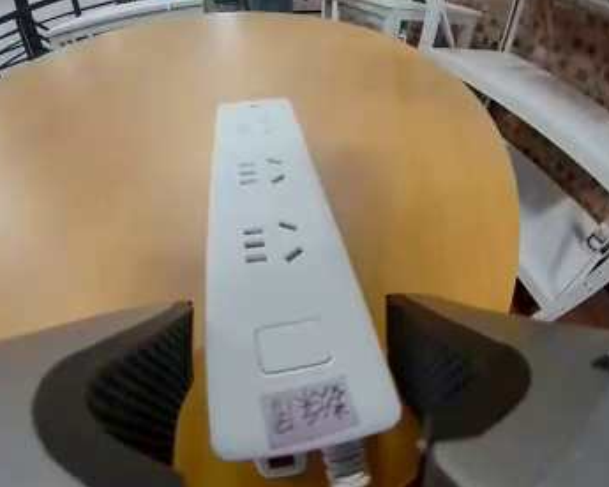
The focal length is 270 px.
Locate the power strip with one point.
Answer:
(276, 277)

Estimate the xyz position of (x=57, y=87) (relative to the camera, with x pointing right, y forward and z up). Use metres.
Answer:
(-0.403, 0.275, 0.228)

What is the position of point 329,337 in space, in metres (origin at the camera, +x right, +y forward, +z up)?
(0.007, 0.080, -0.028)

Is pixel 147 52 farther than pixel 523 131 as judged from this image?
No

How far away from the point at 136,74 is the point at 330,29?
1.338 feet

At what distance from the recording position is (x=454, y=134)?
22.5 cm

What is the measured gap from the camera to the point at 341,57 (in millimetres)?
338

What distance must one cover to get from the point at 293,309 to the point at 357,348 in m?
0.022

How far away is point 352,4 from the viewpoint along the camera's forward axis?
100.6 cm

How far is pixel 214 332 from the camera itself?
0.260 feet

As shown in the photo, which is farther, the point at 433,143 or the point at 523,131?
the point at 523,131

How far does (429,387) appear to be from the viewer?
0.079 meters

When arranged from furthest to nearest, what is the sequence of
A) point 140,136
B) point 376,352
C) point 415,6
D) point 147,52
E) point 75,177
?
point 415,6 → point 147,52 → point 140,136 → point 75,177 → point 376,352

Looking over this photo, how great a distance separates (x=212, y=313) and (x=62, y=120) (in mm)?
331

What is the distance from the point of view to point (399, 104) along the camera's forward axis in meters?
0.254

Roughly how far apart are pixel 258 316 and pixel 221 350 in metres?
0.015

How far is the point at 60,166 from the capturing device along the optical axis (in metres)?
0.178

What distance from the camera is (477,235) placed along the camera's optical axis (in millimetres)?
161
